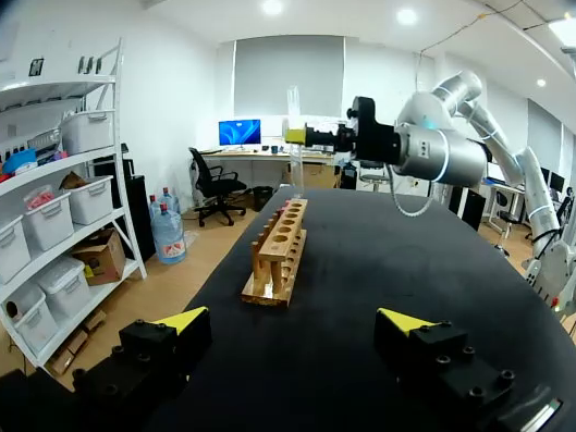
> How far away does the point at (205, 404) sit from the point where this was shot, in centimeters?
About 15.4 centimeters.
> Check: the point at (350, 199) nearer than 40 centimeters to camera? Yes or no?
no
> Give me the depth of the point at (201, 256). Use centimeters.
182.9 centimeters.
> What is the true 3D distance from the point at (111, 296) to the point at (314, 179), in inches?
roughly 76.2 inches
